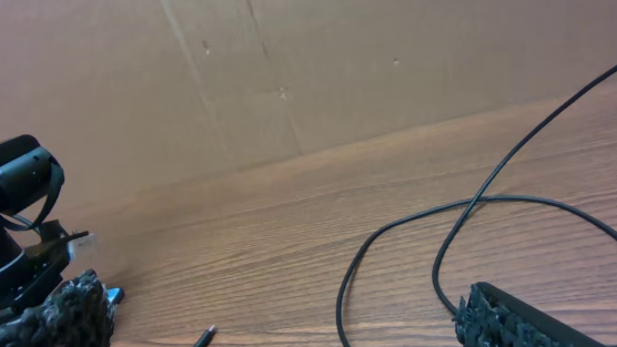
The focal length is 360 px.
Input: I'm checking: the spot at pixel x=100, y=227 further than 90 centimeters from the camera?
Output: no
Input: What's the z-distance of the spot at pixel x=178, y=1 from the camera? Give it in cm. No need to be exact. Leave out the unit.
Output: 56
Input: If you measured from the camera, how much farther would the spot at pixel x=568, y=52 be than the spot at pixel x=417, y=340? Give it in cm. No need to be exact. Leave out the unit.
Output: 24
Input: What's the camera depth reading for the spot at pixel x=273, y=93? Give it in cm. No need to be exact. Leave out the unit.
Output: 61
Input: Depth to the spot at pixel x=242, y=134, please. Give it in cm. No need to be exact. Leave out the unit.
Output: 65
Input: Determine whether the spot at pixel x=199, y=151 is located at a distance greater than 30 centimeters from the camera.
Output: yes
